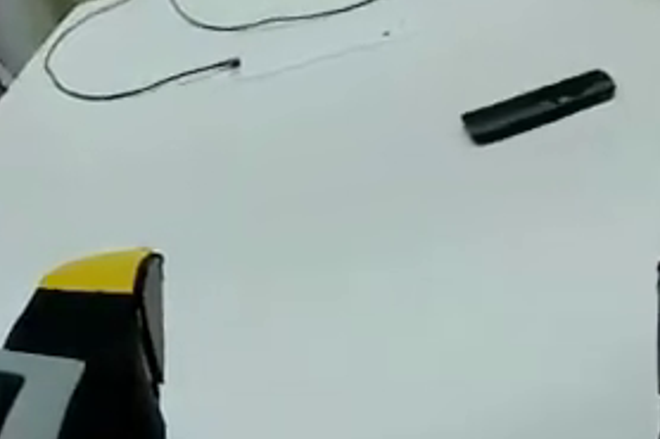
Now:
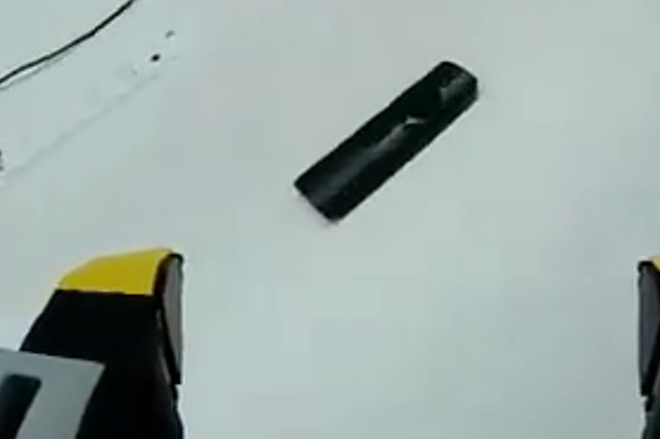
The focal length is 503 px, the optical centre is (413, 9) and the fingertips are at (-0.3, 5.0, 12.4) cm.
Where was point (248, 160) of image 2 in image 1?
[432, 101]
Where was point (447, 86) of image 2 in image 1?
[592, 85]
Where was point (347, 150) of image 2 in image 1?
[505, 106]
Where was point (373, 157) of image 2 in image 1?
[523, 115]
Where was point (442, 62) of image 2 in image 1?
[596, 70]
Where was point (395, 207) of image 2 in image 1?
[526, 148]
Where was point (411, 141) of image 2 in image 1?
[553, 112]
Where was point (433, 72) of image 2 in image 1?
[586, 74]
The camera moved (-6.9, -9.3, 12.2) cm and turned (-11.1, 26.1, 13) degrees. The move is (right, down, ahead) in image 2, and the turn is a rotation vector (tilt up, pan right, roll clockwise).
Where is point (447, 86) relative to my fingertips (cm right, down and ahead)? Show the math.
Same point in image 1: (592, 85)
Lens distortion: small
Corrected for the turn = (592, 85) rotated by (11.1, -26.1, -13) degrees = (357, -30)
Parallax in y = -30 - 86 = -116 px
Pixels from centre = -30 - 9 = -39 px
Depth = (focal length * move down - pixels from centre * move ahead) / parallax = (503 * (-9.3) - (-39) * 12.2) / (-116) = (-4677.9 - (-475.8)) / (-116) = -4202.1 / (-116) = 36.2 cm
Right of the camera = (x - centre x) * depth / focal length = (447 - 413) * 36.2 / 503 = 2.4 cm
Down from the camera = (y - centre y) * depth / focal length = (86 - 9) * 36.2 / 503 = 5.5 cm
Offset = (right, down, depth) - fingertips = (2.4, 5.5, 36.2) - (-0.3, 5.0, 12.4) = (2.7, 0.5, 23.8) cm
If I closed now, would that point be between the fingertips? no
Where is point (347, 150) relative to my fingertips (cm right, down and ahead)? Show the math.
Same point in image 1: (505, 106)
Lens distortion: small
Corrected for the turn = (505, 106) rotated by (11.1, -26.1, -13) degrees = (282, 11)
Parallax in y = 11 - 150 = -139 px
Pixels from centre = 11 - 9 = 2 px
Depth = (focal length * move down - pixels from centre * move ahead) / parallax = (503 * (-9.3) - 2 * 12.2) / (-139) = (-4677.9 - 24.4) / (-139) = -4702.3 / (-139) = 33.8 cm
Right of the camera ≈ -4.5 cm
Down from the camera ≈ 9.8 cm
Offset = (right, down, depth) - fingertips = (-4.5, 9.8, 33.8) - (-0.3, 5.0, 12.4) = (-4.2, 4.8, 21.4) cm
If I closed now, would that point be between the fingertips? no
